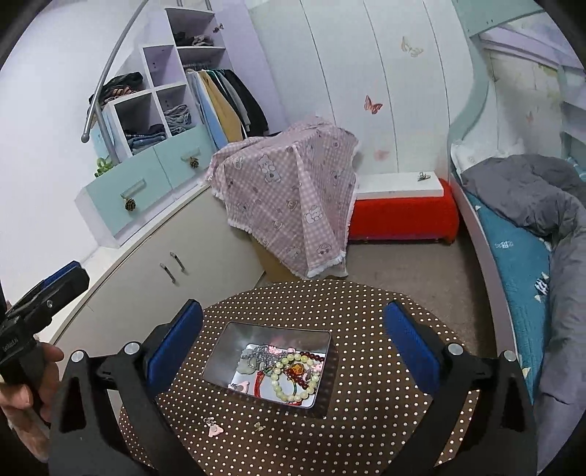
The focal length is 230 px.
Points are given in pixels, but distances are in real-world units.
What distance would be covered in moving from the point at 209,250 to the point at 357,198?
902 mm

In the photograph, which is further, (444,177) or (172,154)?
(444,177)

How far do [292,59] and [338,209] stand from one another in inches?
42.05

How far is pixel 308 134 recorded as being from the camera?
3.282 ft

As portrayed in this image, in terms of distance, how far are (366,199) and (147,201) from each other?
1.18 metres

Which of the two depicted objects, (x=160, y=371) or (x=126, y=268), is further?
(x=126, y=268)

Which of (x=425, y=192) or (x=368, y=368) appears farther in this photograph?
(x=425, y=192)

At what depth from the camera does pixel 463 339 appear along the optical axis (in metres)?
0.74

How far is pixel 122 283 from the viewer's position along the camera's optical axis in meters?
0.64

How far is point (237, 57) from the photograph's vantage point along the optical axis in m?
1.17

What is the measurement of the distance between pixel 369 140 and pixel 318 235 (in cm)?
86.1

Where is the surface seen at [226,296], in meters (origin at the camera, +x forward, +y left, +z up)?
(1.139, 0.346, -0.300)

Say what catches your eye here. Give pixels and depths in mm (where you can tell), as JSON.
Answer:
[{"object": "round brown polka-dot table", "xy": [366, 421], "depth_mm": 183}, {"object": "pink heart charm", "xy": [214, 428]}, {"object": "metal tin", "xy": [234, 339], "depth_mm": 290}, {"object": "red bench", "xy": [403, 216], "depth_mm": 1231}]

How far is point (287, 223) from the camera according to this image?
3.465 feet

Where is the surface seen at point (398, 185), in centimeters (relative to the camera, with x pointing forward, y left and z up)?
(125.1, -65.3, 32.6)

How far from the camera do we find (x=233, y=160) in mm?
998

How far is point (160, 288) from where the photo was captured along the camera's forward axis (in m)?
0.78

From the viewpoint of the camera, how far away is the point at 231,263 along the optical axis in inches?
46.24
